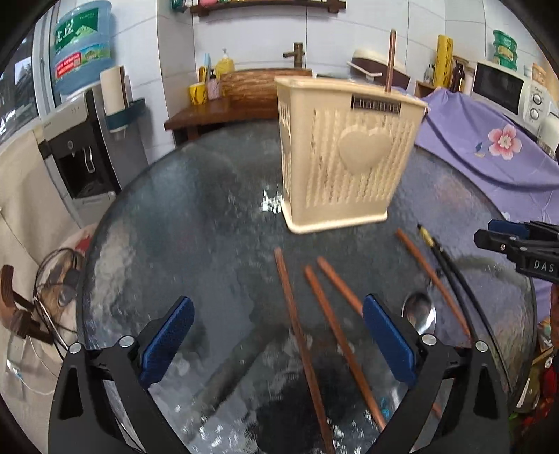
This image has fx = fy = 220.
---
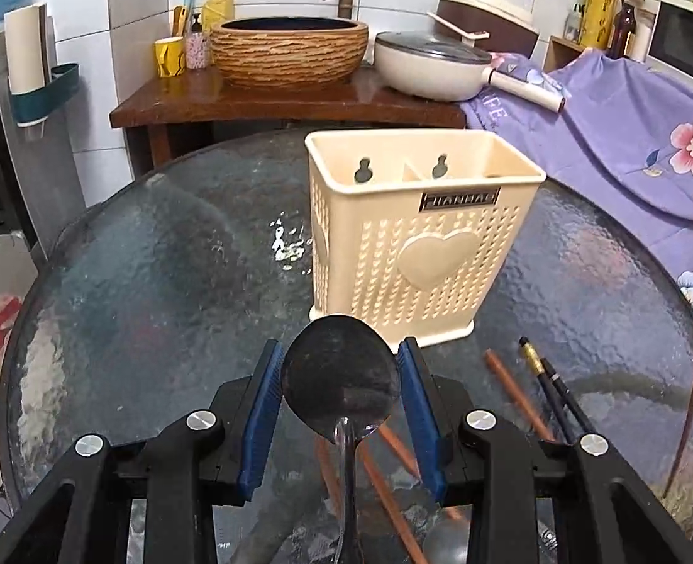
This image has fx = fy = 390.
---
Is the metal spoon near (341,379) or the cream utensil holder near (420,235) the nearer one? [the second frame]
The metal spoon.
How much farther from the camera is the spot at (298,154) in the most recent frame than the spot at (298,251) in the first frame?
0.320 meters.
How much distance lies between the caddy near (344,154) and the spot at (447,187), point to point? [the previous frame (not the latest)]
Approximately 0.324 meters.
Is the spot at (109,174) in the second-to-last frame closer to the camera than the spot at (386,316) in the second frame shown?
No.
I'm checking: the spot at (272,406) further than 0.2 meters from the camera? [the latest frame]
No.
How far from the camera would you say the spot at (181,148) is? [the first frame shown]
Approximately 0.433 meters.
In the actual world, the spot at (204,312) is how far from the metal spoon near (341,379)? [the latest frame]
Approximately 0.242 meters.
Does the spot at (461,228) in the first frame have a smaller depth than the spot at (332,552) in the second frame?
No.
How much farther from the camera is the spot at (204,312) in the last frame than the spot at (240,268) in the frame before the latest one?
0.111 meters.
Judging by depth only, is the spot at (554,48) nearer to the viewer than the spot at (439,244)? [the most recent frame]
No.
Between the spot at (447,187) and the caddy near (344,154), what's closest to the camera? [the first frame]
The caddy near (344,154).
